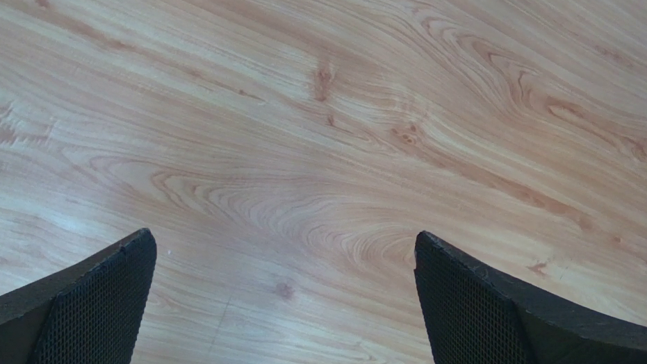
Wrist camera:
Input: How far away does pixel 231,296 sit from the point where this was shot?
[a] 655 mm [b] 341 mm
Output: [b]
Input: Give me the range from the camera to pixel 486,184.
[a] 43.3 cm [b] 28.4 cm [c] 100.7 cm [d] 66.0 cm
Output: [a]
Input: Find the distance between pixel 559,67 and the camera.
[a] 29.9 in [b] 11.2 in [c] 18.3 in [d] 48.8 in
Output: [c]
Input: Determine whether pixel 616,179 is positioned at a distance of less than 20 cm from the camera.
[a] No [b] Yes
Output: [a]
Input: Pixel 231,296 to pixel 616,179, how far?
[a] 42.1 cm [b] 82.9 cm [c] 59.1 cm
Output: [a]
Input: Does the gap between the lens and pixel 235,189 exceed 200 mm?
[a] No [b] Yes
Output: [b]
